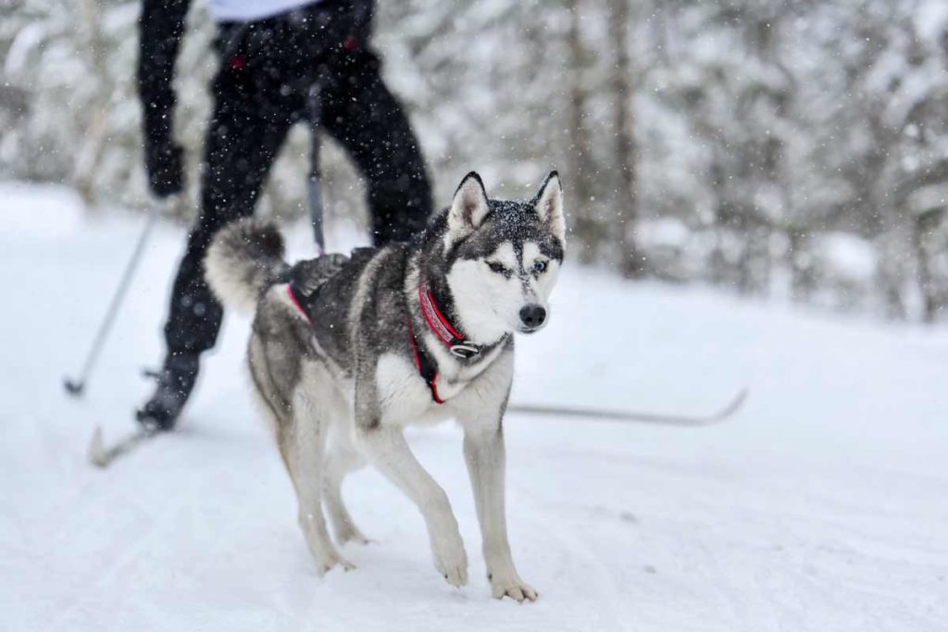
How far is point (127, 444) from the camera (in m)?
4.100
